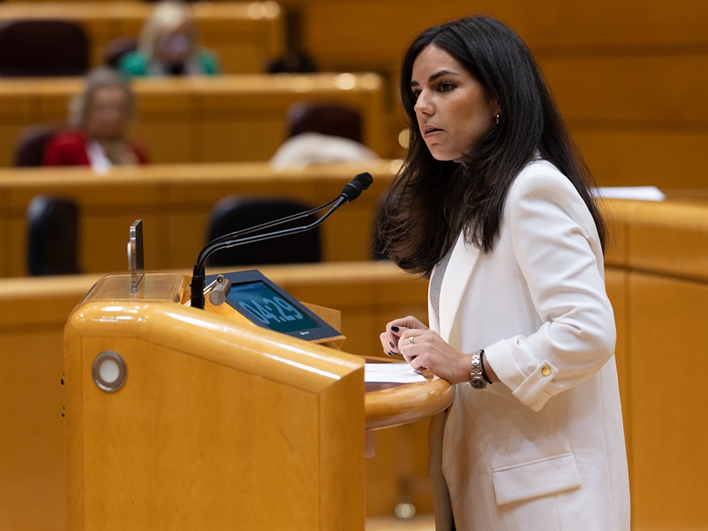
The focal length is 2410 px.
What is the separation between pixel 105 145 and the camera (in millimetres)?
10081

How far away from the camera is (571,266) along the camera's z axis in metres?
2.90

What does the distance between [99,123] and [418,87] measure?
6.94 metres

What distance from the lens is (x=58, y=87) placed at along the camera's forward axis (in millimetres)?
11243

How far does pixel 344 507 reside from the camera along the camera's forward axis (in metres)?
2.63

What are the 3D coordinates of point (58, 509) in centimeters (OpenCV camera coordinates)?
(-79, 65, 642)

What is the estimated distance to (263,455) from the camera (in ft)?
8.78

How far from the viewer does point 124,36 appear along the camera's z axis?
45.9 feet

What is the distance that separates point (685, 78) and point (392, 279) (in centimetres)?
433

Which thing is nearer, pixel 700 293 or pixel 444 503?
pixel 444 503

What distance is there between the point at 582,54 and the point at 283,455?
9601 mm

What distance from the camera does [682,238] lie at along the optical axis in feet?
16.0

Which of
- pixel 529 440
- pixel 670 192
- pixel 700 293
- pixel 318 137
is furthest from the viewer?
pixel 318 137

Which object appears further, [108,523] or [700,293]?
[700,293]

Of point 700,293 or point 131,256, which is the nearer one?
point 131,256

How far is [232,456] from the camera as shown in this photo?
272 cm

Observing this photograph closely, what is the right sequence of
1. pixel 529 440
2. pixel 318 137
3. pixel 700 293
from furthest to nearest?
1. pixel 318 137
2. pixel 700 293
3. pixel 529 440

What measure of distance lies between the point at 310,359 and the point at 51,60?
1062cm

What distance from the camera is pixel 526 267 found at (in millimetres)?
2931

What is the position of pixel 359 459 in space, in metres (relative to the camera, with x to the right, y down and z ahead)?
(0.01, 0.21, 2.65)

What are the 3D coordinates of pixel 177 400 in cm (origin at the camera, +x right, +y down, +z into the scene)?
(-20, 15, 276)

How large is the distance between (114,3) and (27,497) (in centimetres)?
915

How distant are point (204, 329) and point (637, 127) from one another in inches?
351
